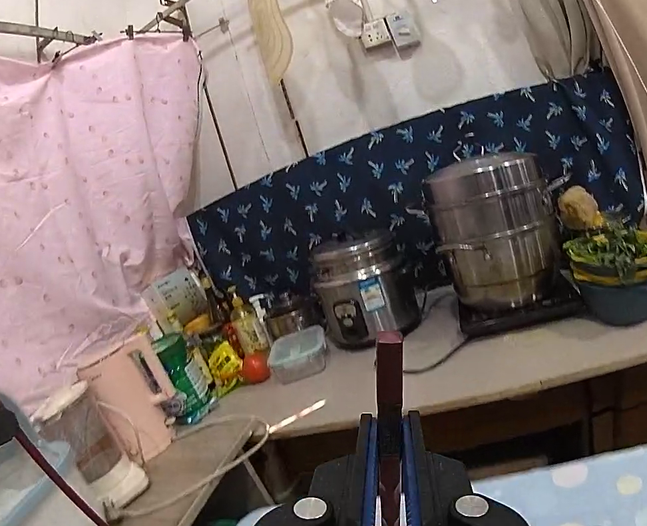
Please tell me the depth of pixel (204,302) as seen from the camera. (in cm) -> 139.2
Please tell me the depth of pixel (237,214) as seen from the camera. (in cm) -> 135.5
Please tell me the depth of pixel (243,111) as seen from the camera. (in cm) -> 137.6
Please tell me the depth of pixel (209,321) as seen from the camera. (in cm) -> 126.7
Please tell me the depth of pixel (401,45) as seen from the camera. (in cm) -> 115.9
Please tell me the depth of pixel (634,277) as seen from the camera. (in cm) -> 58.3
